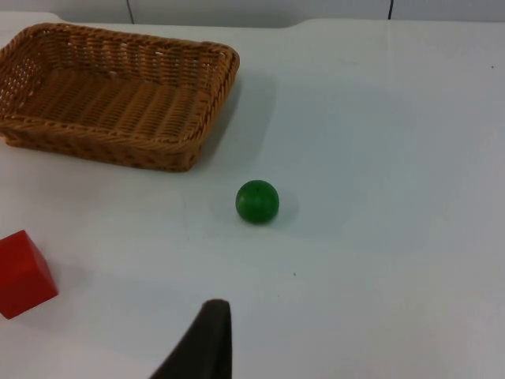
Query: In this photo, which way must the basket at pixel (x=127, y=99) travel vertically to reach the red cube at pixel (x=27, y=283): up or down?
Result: down
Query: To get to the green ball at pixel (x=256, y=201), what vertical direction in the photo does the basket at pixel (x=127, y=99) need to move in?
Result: down
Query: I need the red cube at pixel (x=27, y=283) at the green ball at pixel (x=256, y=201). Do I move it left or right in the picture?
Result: right
